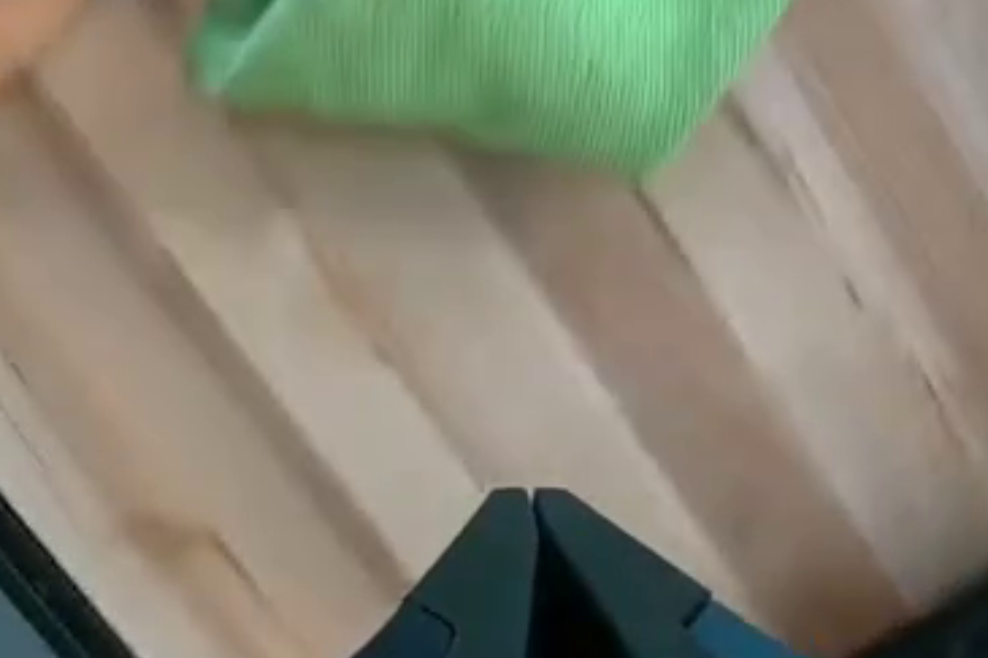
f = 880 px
Q1. Depth of the loose green towel near <521, 9> from the viewer? I need it in mm. Leave out the unit.
A1. 214

Q2. does the gripper's pointing line pass within 30 millimetres of the loose green towel near <521, 9>
(Y/N)
A2. N

